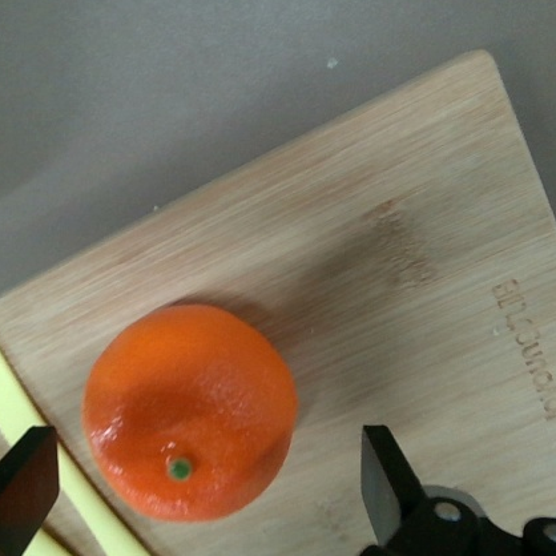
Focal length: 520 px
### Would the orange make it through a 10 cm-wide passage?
Yes

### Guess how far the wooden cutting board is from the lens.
20.2 cm

